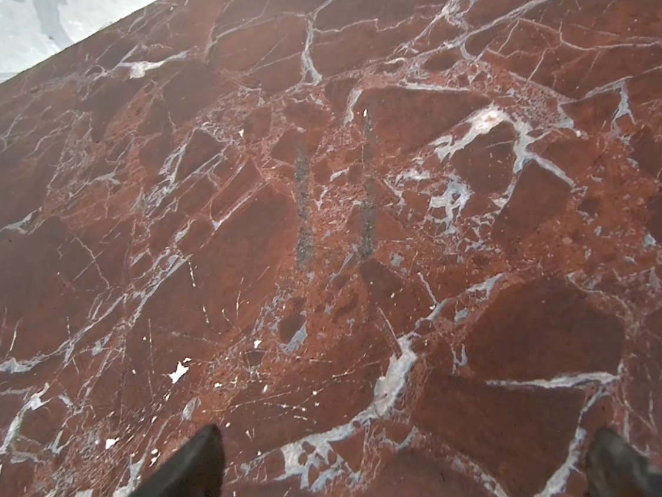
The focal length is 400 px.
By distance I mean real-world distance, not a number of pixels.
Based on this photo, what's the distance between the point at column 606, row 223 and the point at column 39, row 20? 23.9 inches
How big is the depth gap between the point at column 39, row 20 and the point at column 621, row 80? 11.4 inches
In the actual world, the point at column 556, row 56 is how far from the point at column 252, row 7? 11.2 inches
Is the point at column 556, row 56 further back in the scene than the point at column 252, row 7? Nope
